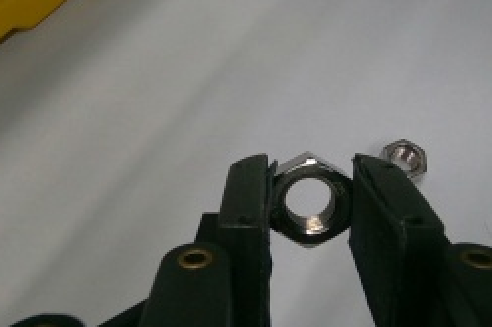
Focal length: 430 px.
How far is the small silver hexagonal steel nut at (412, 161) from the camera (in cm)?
19.6
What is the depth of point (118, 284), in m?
0.183
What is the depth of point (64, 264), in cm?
18.6
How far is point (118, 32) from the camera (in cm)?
25.1
